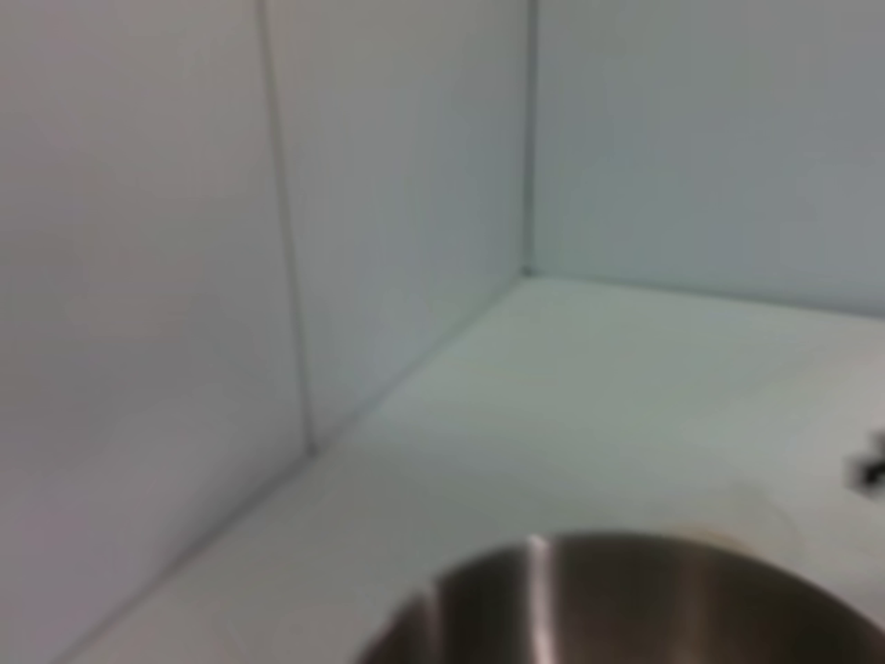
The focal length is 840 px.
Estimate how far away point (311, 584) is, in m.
0.497
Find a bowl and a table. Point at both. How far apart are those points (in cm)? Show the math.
Bowl: at (636, 609), depth ≈ 39.9 cm
Table: at (621, 400), depth ≈ 66.6 cm
Difference in the image plane ≈ 9.4 cm
Depth difference = 66.6 - 39.9 = 26.7 cm
Total distance = √(difference in the image plane² + depth difference²) = √(9.4² + 26.7²) = 28.3 cm
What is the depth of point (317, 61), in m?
0.550
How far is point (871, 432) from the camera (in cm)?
60.5
